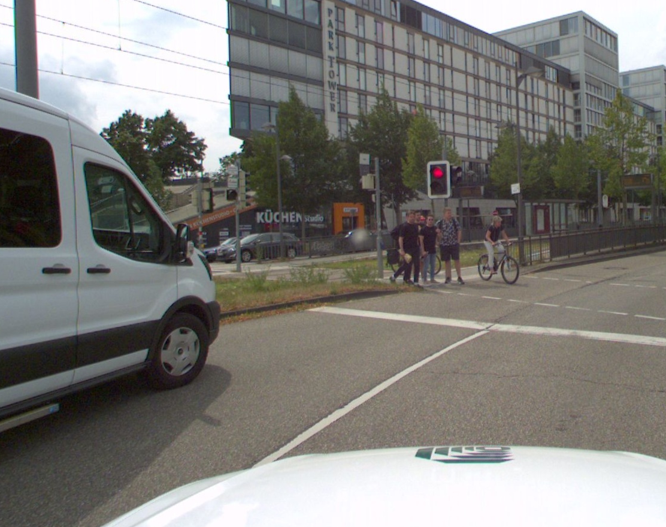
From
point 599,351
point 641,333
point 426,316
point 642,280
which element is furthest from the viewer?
point 642,280

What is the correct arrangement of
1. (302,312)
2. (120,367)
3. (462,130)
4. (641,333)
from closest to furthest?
(120,367), (641,333), (302,312), (462,130)

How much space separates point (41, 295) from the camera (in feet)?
14.5

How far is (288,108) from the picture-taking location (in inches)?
1641

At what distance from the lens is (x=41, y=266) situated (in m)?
4.37

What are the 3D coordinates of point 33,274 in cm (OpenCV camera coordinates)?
(-189, 5, 436)

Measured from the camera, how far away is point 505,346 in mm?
6857

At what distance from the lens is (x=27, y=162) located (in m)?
4.30

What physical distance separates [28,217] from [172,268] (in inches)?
62.7

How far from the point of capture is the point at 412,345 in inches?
283

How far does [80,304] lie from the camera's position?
186 inches

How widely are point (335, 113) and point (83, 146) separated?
192 feet

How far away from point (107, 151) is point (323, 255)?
2381 centimetres

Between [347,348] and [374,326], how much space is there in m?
1.45

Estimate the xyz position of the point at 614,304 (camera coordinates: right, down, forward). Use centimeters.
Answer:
(517, 76, 989)

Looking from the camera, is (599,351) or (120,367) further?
(599,351)

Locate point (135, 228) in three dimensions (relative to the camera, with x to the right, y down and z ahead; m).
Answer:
(-1.61, -0.31, 5.47)

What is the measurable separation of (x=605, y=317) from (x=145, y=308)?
658 cm

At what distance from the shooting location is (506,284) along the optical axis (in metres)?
13.8

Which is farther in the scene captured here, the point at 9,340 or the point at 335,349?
the point at 335,349

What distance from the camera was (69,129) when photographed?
4.68m

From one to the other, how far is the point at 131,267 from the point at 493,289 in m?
9.08
